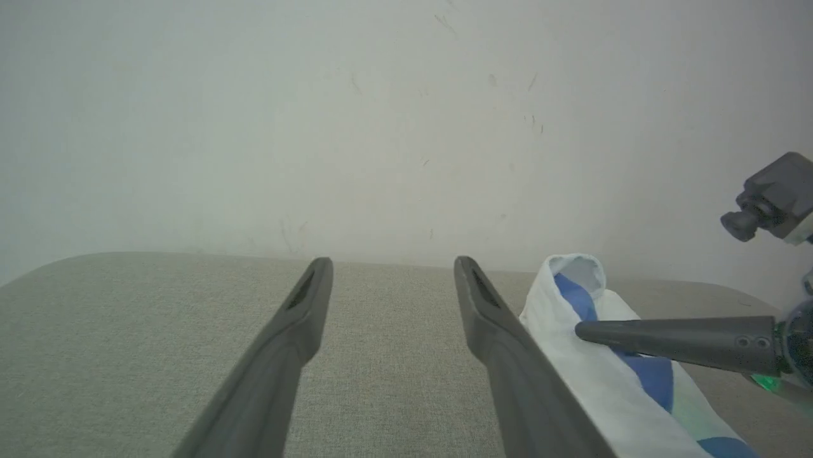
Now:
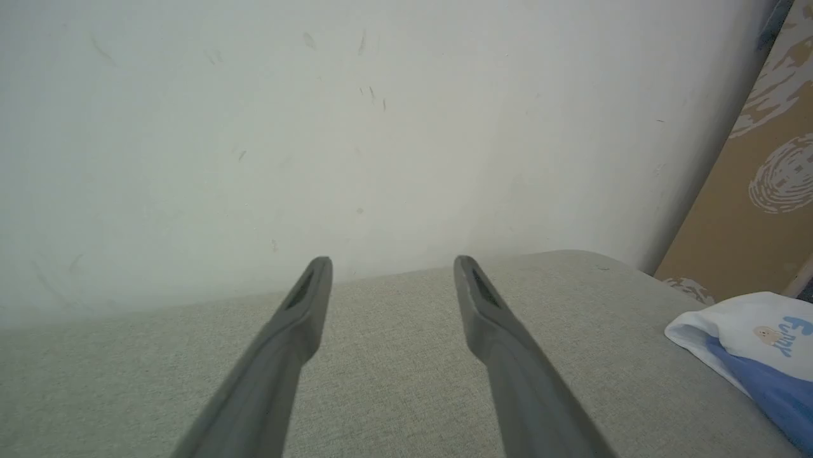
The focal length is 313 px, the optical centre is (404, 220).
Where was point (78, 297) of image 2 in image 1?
[299, 246]
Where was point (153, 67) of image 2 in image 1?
[383, 96]
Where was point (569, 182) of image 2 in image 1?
[718, 219]
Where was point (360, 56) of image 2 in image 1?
[528, 92]
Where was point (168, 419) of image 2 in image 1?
[394, 322]
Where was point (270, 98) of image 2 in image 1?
[454, 122]
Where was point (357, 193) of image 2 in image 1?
[504, 202]
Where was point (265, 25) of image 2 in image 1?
[462, 69]
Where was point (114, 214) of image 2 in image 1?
[335, 193]
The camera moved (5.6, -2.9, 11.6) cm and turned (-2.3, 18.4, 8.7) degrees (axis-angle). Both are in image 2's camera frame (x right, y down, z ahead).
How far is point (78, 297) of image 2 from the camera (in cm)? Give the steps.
Match in image 1: (299, 246)
Lens distortion: too large to triangulate
Depth ~ 38.6 cm
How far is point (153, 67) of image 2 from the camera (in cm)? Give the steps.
Match in image 1: (383, 96)
Lens distortion: too large to triangulate
Depth ~ 32.2 cm
